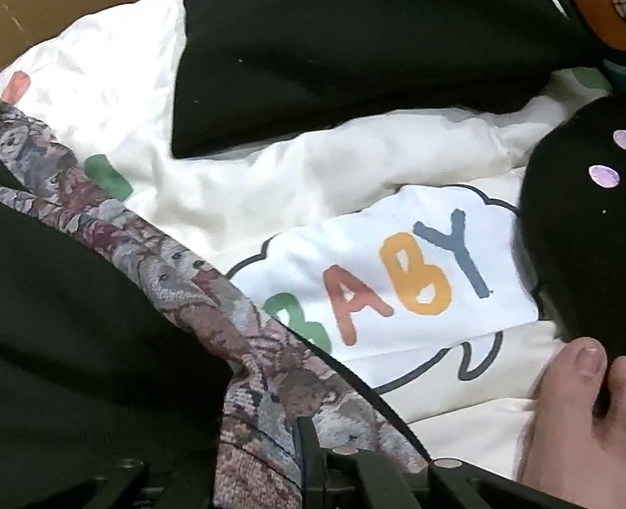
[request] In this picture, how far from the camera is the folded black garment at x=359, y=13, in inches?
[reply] 10.2 in.
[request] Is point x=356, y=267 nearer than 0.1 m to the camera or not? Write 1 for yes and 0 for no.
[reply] 0
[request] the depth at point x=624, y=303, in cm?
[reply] 18.3 cm.
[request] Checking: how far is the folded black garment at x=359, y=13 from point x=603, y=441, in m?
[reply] 0.261 m.
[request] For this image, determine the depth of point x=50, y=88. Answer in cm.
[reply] 37.9 cm.
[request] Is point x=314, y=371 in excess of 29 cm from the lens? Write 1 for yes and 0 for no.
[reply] 0
